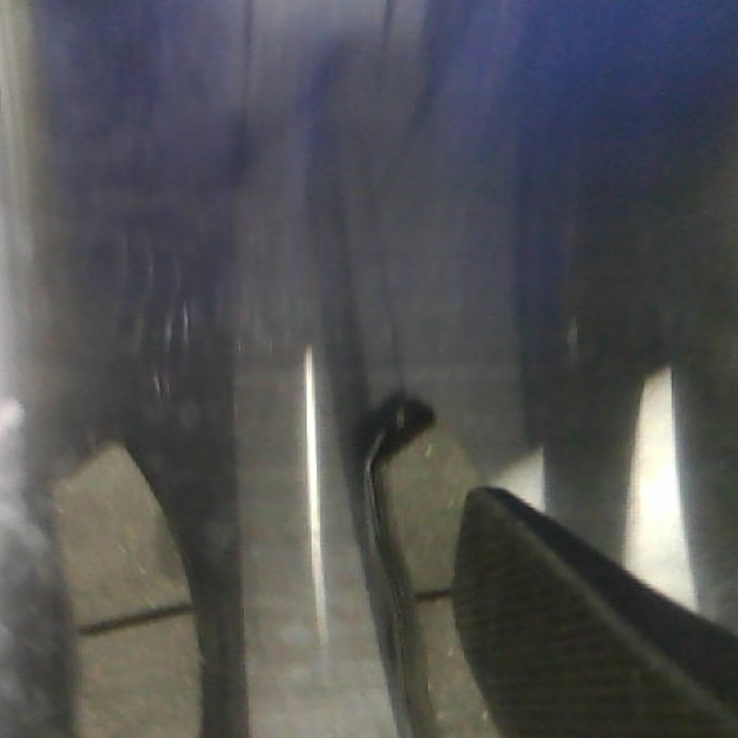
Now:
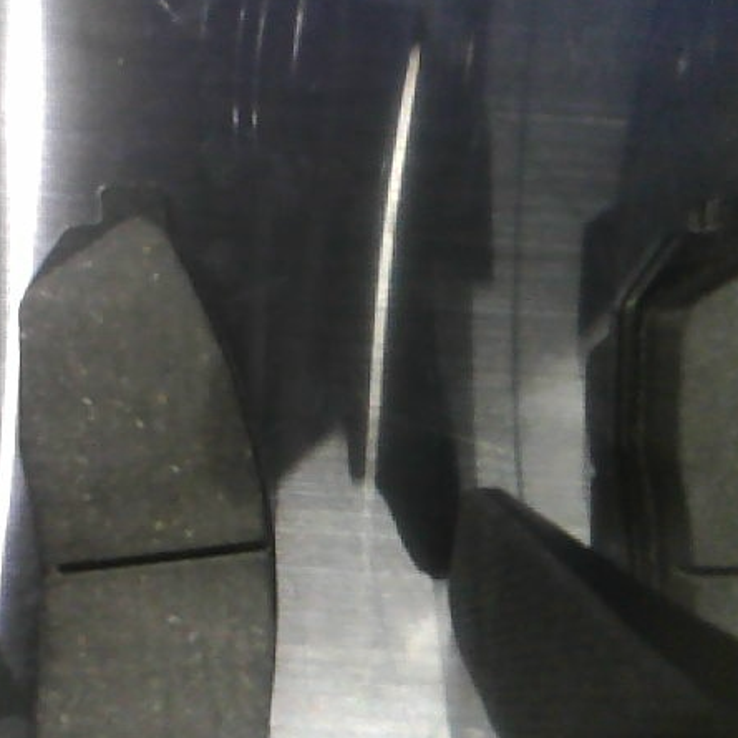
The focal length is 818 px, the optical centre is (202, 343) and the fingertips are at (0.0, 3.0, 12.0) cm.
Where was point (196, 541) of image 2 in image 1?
[156, 609]
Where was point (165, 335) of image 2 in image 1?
[131, 503]
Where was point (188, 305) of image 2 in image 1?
[142, 487]
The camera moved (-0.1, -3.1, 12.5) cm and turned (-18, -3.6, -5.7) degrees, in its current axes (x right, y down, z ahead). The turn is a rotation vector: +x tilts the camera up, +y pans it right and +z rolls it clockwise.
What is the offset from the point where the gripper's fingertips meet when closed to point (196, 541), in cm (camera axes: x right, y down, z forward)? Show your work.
Same point in image 1: (156, 609)
Lens distortion: small
With the camera's turn undone = (156, 609) rotated by (18, 3.6, 5.7) degrees = (196, 340)
Parallax in y = 340 − 541 = -201 px
Pixels from centre = 340 − 343 = -3 px
Depth = (focal length × move down − pixels from centre × move ahead) / parallax = (818 × (-3.1) − (-3) × 12.5) / (-201) = (-2535.8 − (-37.5)) / (-201) = -2498.3 / (-201) = 12.4 cm
Right of the camera = (x − centre x) × depth / focal length = (196 − 202) × 12.4 / 818 = -0.1 cm
Down from the camera = (y − centre y) × depth / focal length = (541 − 343) × 12.4 / 818 = 3.0 cm
From the fingertips = (right, down, depth) − fingertips = (-0.1, 3.0, 12.4) − (0.0, 3.0, 12.0) = (-0.1, 0.0, 0.4) cm
Would the fingertips close on that exact spot? yes
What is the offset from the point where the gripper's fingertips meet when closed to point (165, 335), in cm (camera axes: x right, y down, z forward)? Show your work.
Same point in image 1: (131, 503)
Lens distortion: small
With the camera's turn undone = (131, 503) rotated by (18, 3.6, 5.7) degrees = (181, 239)
Parallax in y = 239 − 335 = -96 px
Pixels from centre = 239 − 343 = -104 px
Depth = (focal length × move down − pixels from centre × move ahead) / parallax = (818 × (-3.1) − (-104) × 12.5) / (-96) = (-2535.8 − (-1300)) / (-96) = -1235.8 / (-96) = 12.9 cm
Right of the camera = (x − centre x) × depth / focal length = (165 − 202) × 12.9 / 818 = -0.6 cm
Down from the camera = (y − centre y) × depth / focal length = (335 − 343) × 12.9 / 818 = -0.1 cm
From the fingertips = (right, down, depth) − fingertips = (-0.6, -0.1, 12.9) − (0.0, 3.0, 12.0) = (-0.6, -3.1, 0.9) cm
Would the fingertips close on that exact spot? no
